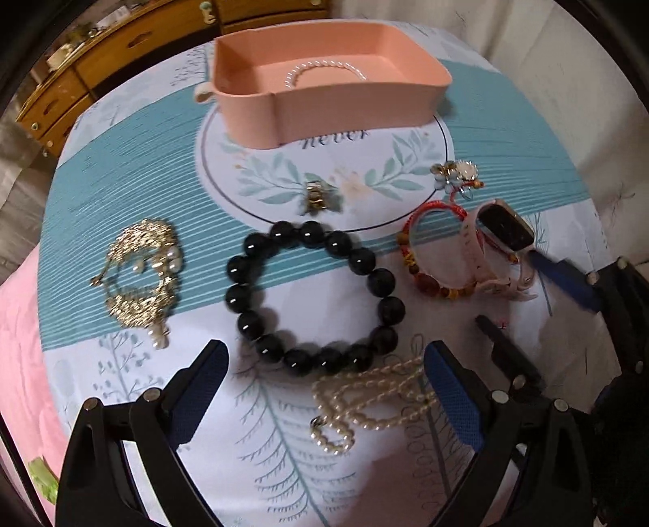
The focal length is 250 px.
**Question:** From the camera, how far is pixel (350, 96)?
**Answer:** ~126 mm

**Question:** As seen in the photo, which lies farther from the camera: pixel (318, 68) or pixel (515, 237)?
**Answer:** pixel (318, 68)

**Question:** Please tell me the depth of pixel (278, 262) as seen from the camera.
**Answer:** ~138 mm

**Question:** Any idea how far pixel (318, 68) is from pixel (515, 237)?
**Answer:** ~223 mm

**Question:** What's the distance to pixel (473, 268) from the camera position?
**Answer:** ~136 mm

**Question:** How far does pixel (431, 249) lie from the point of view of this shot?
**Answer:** ~143 mm

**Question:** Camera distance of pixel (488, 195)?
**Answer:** ~155 mm

